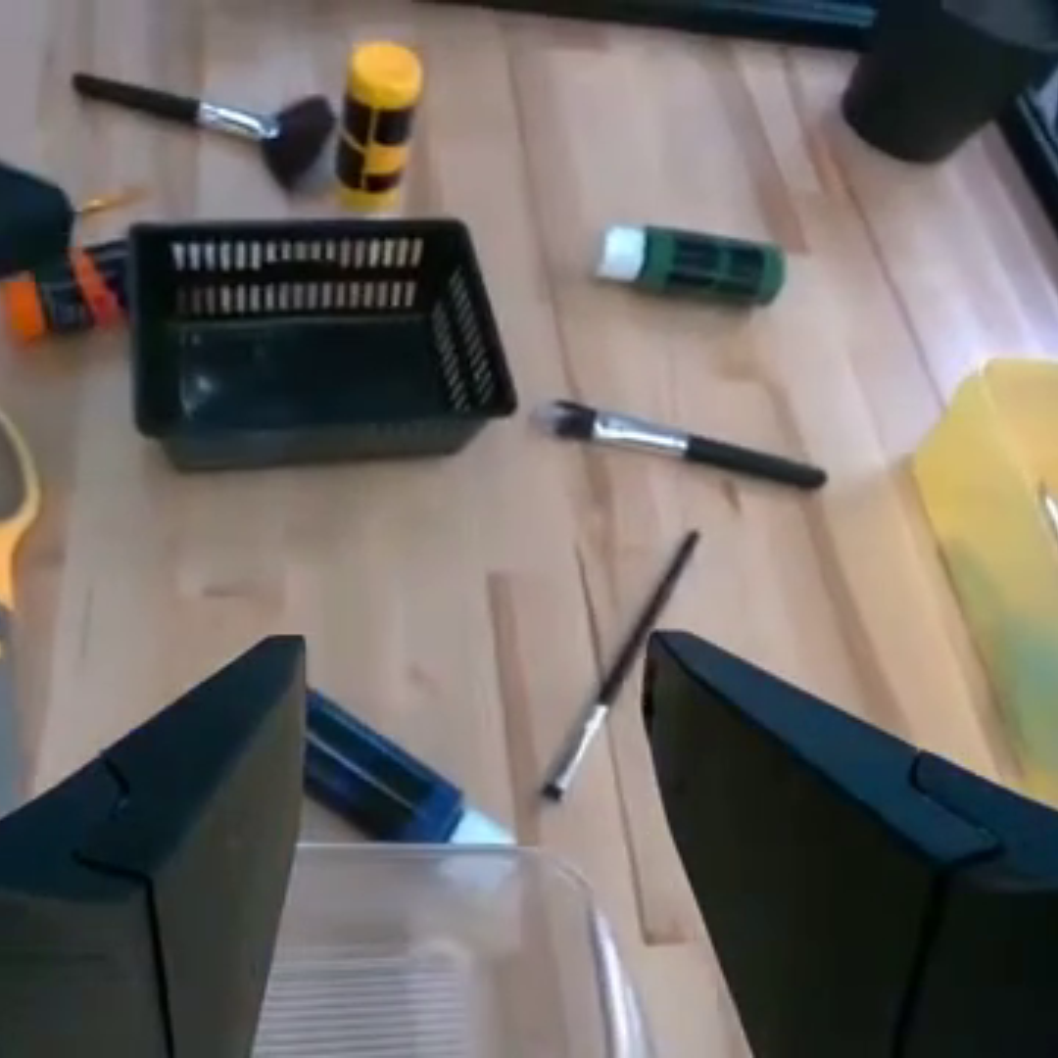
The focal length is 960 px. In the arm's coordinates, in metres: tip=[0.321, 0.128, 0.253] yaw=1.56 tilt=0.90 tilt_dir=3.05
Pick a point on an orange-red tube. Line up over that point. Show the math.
Orange-red tube: pixel (69, 289)
Going straight down, the gripper lands at: (364, 961)
Error right in the picture ≈ -0.140 m
Error up in the picture ≈ 0.265 m
Picture right, in the arm's axes = (cos(yaw), sin(yaw)) = (cos(1.56), sin(1.56)) = (0.011, 1.000)
Picture up, in the arm's axes = (-sin(yaw), cos(yaw)) = (-1.000, 0.011)
Move = error right × picture right + error up × picture up = -0.140 × (0.011, 1.000) + 0.265 × (-1.000, 0.011) = (-0.267, -0.137) m
Goal = tip + move = (0.321, 0.128) + (-0.267, -0.137) = (0.054, -0.009) m
Distance to move = √((-0.267)² + (-0.137)²) = 0.300 m
Lined up before moving (within 0.02 m)? 0.300 ≥ 0.02, so no
